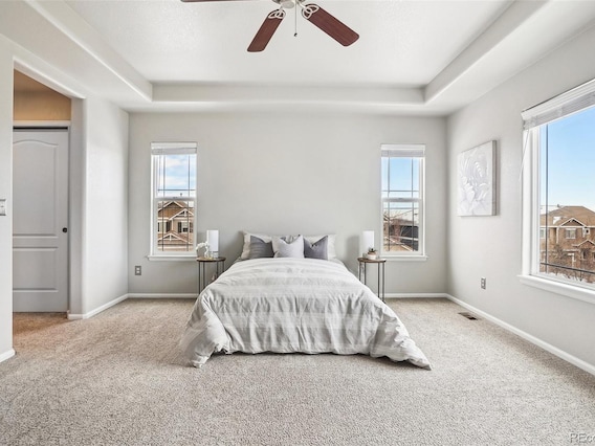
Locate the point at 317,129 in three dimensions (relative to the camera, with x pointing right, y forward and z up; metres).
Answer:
(0.29, 4.83, 1.32)

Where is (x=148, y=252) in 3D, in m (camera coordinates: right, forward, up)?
(-2.09, 4.84, -0.42)

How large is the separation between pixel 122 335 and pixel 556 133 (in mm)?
4320

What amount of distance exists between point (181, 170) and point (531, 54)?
166 inches

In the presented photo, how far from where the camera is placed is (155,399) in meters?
2.09

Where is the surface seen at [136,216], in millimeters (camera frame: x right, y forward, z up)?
(-2256, 4848, 96)

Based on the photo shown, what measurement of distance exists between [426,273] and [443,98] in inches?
92.1

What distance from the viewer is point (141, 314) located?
3.99 metres

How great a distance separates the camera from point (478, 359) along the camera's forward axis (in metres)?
2.67

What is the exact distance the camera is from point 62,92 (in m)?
3.62

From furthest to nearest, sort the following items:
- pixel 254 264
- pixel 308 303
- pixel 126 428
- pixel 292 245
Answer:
pixel 292 245, pixel 254 264, pixel 308 303, pixel 126 428

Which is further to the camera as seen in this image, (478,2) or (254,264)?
(254,264)

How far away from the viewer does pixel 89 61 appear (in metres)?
3.18

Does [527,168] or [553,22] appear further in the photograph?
[527,168]

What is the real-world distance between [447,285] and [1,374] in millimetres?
4831

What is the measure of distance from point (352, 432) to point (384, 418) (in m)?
0.23

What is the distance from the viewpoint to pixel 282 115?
189 inches

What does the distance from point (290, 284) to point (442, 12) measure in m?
2.54

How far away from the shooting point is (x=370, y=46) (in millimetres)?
3287

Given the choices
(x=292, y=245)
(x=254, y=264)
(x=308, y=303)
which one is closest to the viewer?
(x=308, y=303)

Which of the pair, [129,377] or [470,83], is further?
[470,83]

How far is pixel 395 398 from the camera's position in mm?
2083

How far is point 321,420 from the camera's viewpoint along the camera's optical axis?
1868 millimetres
